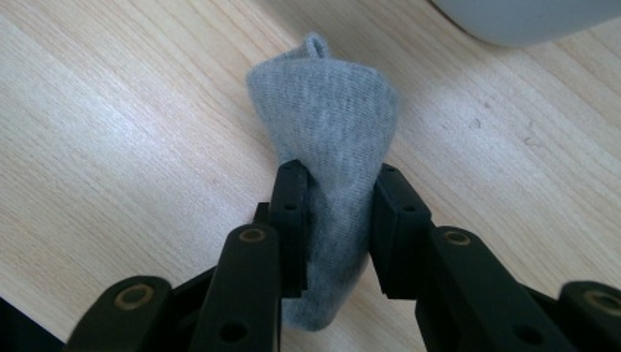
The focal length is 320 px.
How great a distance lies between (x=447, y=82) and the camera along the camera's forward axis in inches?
4.94

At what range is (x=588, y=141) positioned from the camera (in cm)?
12.9

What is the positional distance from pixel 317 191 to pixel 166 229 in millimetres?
76

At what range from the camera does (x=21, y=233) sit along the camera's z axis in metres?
0.129

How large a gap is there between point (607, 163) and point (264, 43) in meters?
0.147

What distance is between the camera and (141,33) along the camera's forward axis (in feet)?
0.399

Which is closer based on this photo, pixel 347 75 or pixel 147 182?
pixel 347 75

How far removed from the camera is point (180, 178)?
128 millimetres

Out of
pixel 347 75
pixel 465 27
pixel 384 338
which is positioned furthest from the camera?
pixel 384 338

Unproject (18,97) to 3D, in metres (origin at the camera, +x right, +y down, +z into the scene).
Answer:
(-0.114, -0.030, 0.123)

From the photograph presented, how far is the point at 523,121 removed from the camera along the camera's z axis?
128 mm

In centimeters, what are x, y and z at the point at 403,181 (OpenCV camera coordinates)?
(2.6, 0.1, 8.7)

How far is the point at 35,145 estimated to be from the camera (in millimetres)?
125

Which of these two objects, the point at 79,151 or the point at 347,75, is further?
the point at 79,151

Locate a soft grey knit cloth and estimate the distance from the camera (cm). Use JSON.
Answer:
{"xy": [327, 116], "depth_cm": 7.9}

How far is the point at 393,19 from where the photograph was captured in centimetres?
12.3

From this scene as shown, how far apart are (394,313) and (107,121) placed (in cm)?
14.1

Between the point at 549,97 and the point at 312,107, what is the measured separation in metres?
0.108
